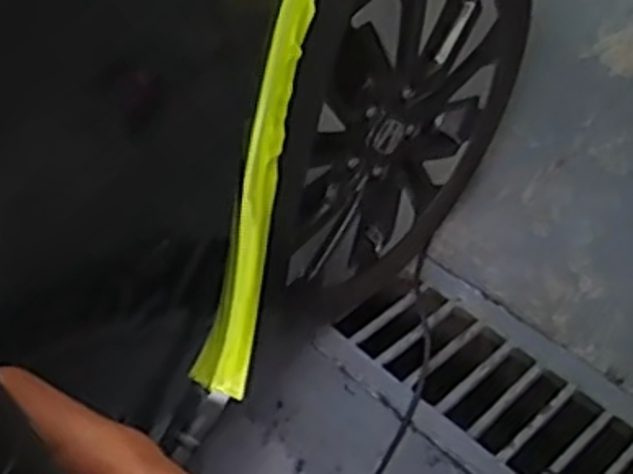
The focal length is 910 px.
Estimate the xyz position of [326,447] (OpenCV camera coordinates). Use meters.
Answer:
(0.013, 0.269, 1.187)

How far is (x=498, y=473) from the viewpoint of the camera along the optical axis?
3.630ft

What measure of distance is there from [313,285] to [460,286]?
0.850 feet

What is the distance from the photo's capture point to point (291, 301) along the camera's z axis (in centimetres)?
118.1

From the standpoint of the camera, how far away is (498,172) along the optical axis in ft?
4.977

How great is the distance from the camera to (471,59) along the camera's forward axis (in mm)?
1216

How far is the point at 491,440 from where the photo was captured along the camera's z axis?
1218mm

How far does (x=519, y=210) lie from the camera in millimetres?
1453

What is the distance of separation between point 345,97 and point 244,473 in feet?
1.570

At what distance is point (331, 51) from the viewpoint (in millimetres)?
916

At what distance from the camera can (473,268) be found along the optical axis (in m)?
1.357

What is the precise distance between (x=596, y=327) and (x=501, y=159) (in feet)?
1.302

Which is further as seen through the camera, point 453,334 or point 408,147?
point 453,334

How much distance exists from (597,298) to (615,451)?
220mm

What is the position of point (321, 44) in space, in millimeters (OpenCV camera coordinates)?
(5, -188, 885)

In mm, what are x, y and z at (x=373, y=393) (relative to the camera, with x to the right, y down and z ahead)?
(76, 206, 1215)

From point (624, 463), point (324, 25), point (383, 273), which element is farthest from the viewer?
point (383, 273)

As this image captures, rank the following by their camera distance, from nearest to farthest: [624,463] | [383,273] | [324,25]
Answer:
[324,25] → [624,463] → [383,273]

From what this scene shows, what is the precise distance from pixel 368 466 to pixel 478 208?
0.496m

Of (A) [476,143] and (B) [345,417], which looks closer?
(B) [345,417]

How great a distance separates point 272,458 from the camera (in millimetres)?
1153

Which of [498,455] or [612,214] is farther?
[612,214]

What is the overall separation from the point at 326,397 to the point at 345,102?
1.356ft
